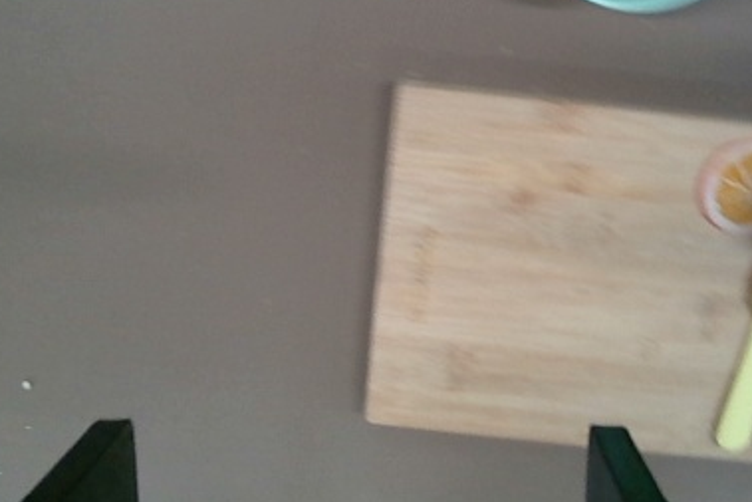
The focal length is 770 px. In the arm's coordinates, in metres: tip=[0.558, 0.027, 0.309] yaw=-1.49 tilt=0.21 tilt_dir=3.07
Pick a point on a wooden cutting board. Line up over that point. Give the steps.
Wooden cutting board: pixel (558, 290)
Where the gripper would land: (411, 102)
Offset right in the picture ≈ 0.091 m
Offset up in the picture ≈ -0.124 m
Picture right, in the arm's axes = (cos(yaw), sin(yaw)) = (cos(-1.49), sin(-1.49)) = (0.081, -0.997)
Picture up, in the arm's axes = (-sin(yaw), cos(yaw)) = (0.997, 0.081)
Move = offset right × picture right + offset up × picture up = 0.091 × (0.081, -0.997) + (-0.124) × (0.997, 0.081) = (-0.116, -0.101) m
New position = tip + move = (0.558, 0.027) + (-0.116, -0.101) = (0.442, -0.074) m
Length of the move = √((-0.116)² + (-0.101)²) = 0.154 m
Lined up before moving (within 0.02 m)? 0.154 ≥ 0.02, so no
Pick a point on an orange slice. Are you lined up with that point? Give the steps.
Orange slice: pixel (747, 181)
Where the gripper would land: (411, 102)
Offset right in the picture ≈ 0.199 m
Offset up in the picture ≈ -0.048 m
Picture right, in the arm's axes = (cos(yaw), sin(yaw)) = (cos(-1.49), sin(-1.49)) = (0.081, -0.997)
Picture up, in the arm's axes = (-sin(yaw), cos(yaw)) = (0.997, 0.081)
Move = offset right × picture right + offset up × picture up = 0.199 × (0.081, -0.997) + (-0.048) × (0.997, 0.081) = (-0.032, -0.202) m
New position = tip + move = (0.558, 0.027) + (-0.032, -0.202) = (0.526, -0.175) m
Length of the move = √((-0.032)² + (-0.202)²) = 0.205 m
Lined up (within 0.02 m)? 0.205 ≥ 0.02, so no
